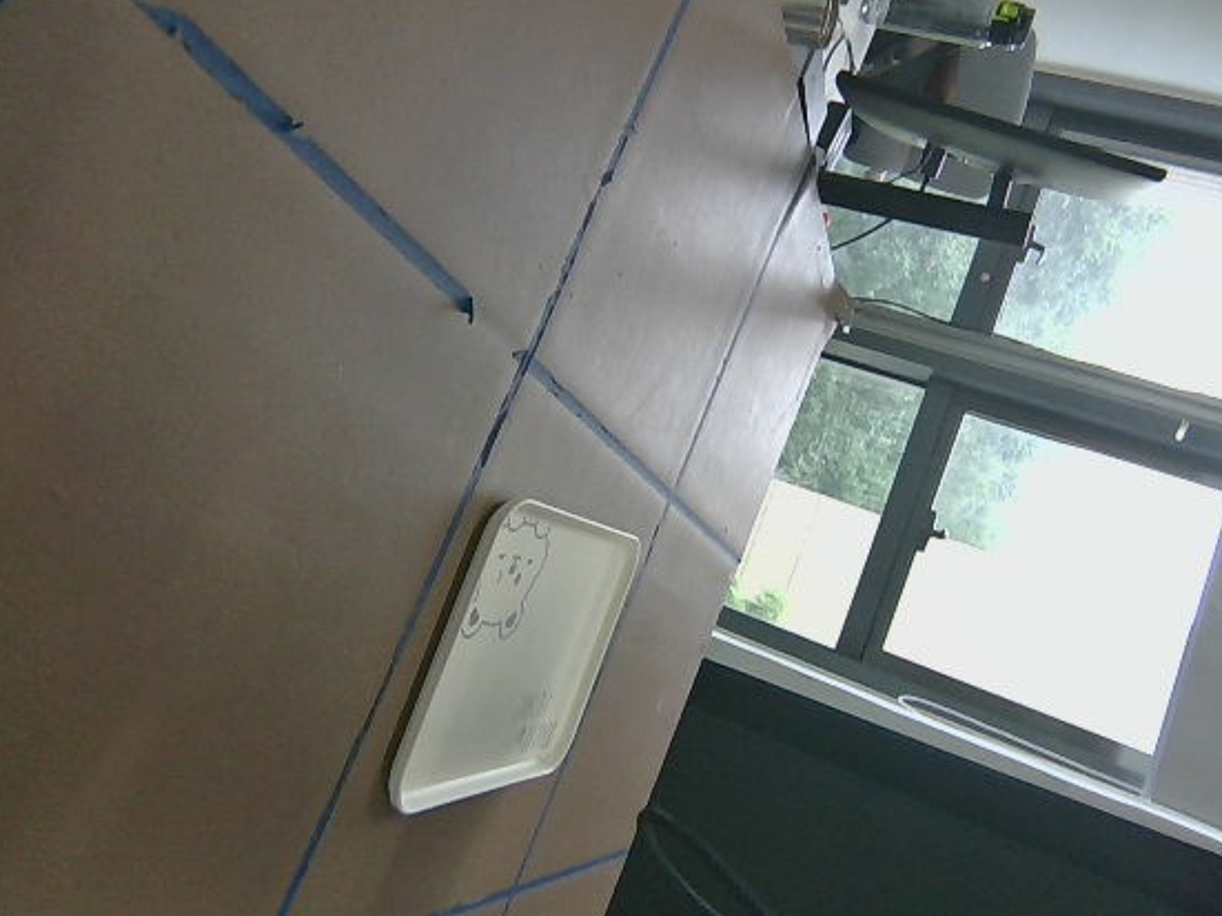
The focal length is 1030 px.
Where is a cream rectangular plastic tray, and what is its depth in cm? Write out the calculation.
Location: (537, 608)
Opposite edges: (465, 798), (573, 516)
Apparent size = √((573 − 465)² + (798 − 516)²) = 302 px
True size ≈ 22.7 cm
Distance = focal length × true size / apparent size = 1030 × 22.7 / 302 = 77.4 cm
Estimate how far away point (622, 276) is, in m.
0.766
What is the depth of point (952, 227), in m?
1.228
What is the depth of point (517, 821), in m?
0.922
